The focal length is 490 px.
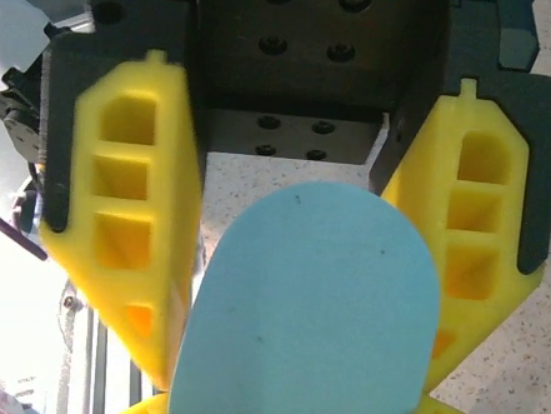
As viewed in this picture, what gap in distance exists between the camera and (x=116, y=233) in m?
0.096

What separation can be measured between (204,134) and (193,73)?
0.082 feet

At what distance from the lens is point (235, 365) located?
7.7 cm

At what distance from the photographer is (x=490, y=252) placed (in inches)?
3.73

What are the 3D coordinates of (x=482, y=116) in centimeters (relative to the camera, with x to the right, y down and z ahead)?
(4.1, -1.8, 9.8)

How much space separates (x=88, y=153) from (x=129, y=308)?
0.030 m

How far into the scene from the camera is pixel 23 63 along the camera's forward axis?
344 mm

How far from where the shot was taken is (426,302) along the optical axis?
7.9cm

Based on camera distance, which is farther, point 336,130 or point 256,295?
point 336,130

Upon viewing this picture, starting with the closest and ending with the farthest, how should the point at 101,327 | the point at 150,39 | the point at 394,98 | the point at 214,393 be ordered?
the point at 214,393 < the point at 150,39 < the point at 394,98 < the point at 101,327

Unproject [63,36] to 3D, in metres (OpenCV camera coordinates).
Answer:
(-0.041, -0.033, 0.097)

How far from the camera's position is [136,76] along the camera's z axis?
96 millimetres

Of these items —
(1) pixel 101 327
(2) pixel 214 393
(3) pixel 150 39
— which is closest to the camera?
(2) pixel 214 393

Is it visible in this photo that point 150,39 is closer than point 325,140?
Yes

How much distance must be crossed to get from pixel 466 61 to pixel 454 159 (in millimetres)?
20

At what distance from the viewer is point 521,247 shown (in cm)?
9.5

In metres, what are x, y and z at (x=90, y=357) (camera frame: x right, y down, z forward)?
(-0.147, 0.119, 0.383)

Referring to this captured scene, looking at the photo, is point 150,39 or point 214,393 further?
point 150,39

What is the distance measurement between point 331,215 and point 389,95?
0.063 meters

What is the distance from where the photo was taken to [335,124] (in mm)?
139

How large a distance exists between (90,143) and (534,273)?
90mm

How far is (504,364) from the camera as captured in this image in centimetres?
30.5
